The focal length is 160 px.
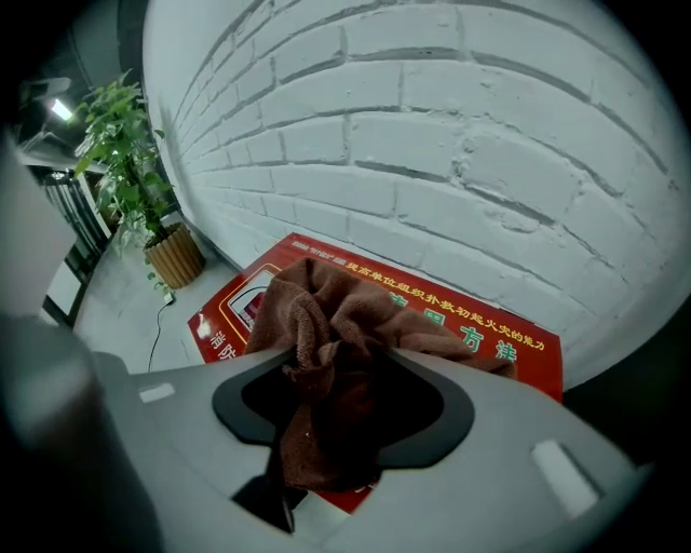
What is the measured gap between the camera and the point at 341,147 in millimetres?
169

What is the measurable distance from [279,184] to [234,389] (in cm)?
31.7

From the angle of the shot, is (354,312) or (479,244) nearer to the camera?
(354,312)

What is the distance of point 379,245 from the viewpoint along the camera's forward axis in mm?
232

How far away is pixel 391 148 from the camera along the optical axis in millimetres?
141

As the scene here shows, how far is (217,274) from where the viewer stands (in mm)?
1005

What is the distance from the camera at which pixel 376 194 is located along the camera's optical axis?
18.7 centimetres

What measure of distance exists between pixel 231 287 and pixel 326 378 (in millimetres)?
156

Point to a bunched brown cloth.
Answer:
[325,312]

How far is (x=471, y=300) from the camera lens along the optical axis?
0.127 meters

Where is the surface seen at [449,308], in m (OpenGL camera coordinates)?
(0.089, -0.030, -0.125)

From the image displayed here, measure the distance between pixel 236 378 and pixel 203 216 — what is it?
1.235 m

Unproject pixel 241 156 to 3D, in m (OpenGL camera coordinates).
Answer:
(-0.232, 0.260, -0.279)

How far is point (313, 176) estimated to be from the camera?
0.220m

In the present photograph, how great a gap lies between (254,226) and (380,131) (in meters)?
0.436

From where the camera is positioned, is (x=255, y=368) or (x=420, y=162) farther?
(x=420, y=162)

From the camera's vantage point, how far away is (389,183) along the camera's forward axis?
6.63 inches

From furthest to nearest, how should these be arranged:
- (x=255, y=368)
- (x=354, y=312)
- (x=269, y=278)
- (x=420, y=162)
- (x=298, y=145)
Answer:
(x=298, y=145) > (x=269, y=278) > (x=420, y=162) > (x=354, y=312) > (x=255, y=368)
